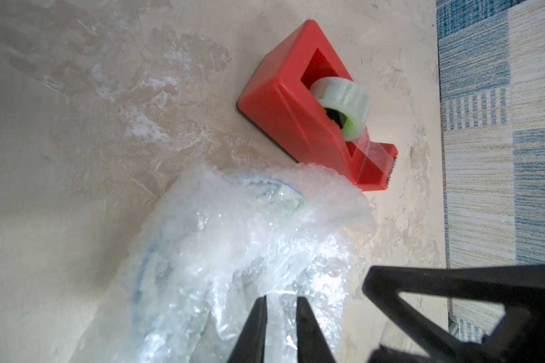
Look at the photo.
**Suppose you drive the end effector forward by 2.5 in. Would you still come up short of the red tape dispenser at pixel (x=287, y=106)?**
Yes

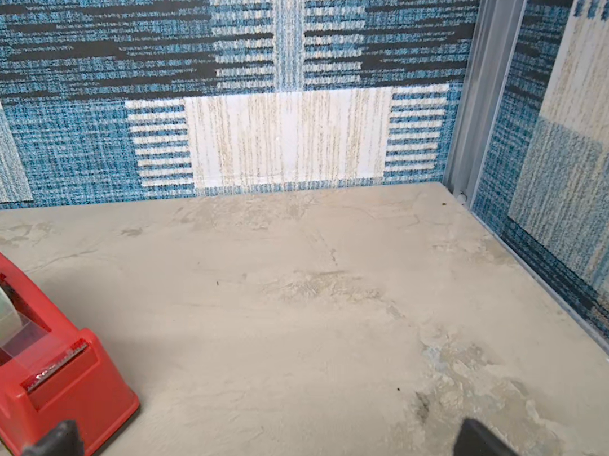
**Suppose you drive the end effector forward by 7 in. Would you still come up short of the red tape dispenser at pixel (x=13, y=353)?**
No

